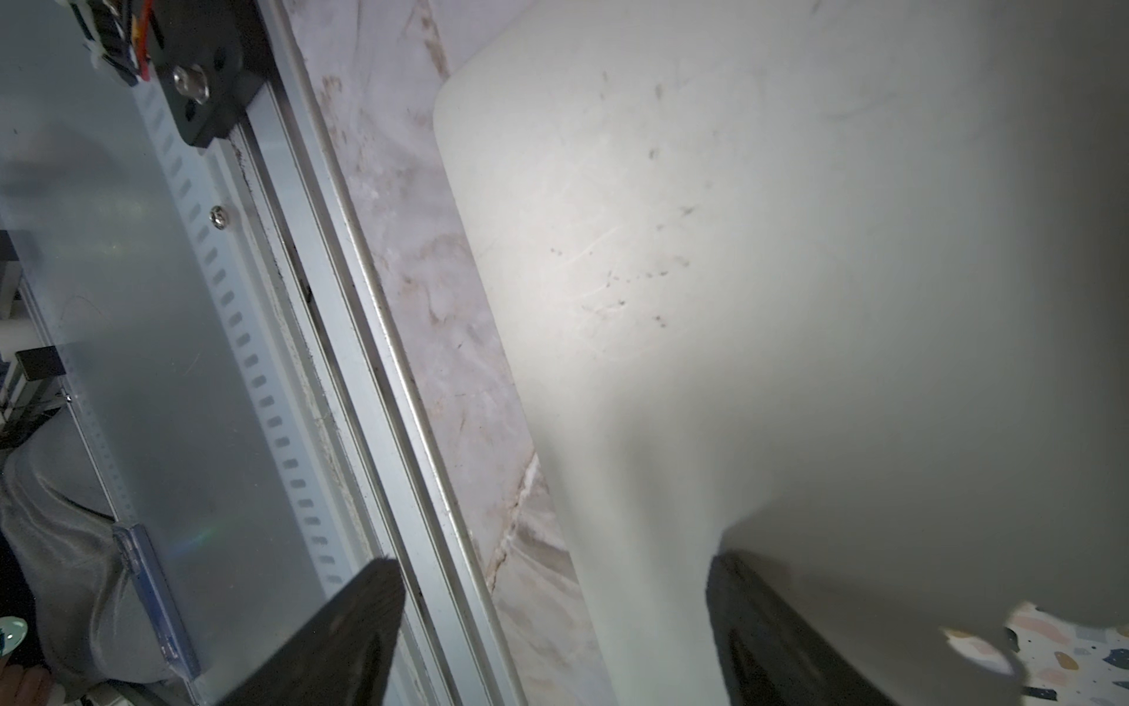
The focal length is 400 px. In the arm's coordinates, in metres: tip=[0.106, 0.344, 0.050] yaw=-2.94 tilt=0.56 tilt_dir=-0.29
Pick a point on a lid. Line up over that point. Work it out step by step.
Lid: pixel (732, 244)
Going straight down, the gripper lands at: (607, 509)
Gap right in the picture ~ 0.029 m
Gap up in the picture ~ 0.073 m
Picture right, in the arm's axes = (cos(yaw), sin(yaw)) = (cos(-2.94), sin(-2.94)) = (-0.980, -0.200)
Picture up, in the arm's axes = (-sin(yaw), cos(yaw)) = (0.200, -0.980)
Move = gap right * picture right + gap up * picture up = 0.029 * (-0.980, -0.200) + 0.073 * (0.200, -0.980) = (-0.014, -0.077) m
Target = tip + move = (0.106, 0.344) + (-0.014, -0.077) = (0.092, 0.267) m
Length of the move = sqrt((-0.014)**2 + (-0.077)**2) = 0.078 m
Lined up to begin with (within 0.02 m)? 0.078 >= 0.02, so no
